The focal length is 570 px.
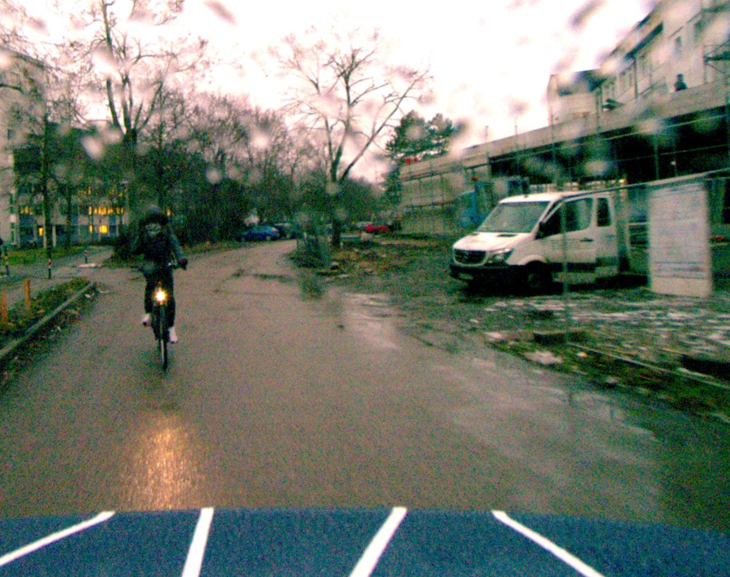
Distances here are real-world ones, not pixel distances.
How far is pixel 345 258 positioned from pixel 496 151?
1494 centimetres

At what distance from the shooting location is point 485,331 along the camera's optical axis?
9.85m

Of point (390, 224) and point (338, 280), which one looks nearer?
point (338, 280)

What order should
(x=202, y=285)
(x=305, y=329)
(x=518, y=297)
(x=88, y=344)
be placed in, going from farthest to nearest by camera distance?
(x=202, y=285) → (x=518, y=297) → (x=305, y=329) → (x=88, y=344)

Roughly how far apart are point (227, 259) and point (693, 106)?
59.9ft

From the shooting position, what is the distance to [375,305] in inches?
501

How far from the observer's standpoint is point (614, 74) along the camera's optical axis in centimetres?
7141

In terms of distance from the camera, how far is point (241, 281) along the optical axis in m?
16.7

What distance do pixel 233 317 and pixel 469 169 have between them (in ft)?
95.1

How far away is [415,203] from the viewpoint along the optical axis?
41998 mm

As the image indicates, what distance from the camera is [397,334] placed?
9.54 metres

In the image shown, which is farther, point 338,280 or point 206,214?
point 206,214

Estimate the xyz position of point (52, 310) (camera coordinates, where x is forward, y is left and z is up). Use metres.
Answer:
(9.75, 5.88, -0.49)

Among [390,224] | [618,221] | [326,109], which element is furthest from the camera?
[390,224]

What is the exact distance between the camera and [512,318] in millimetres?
11402

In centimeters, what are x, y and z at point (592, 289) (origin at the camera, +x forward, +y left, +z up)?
(1570, -506, 7)

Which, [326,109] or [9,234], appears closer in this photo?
[326,109]

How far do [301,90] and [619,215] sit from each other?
22.3m

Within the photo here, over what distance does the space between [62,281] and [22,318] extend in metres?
8.19

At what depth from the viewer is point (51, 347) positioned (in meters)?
7.42

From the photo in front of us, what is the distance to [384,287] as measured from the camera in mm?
15451

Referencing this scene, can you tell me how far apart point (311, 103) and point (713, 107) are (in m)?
14.5

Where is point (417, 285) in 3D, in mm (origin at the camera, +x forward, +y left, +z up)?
(15889, -1128, 117)
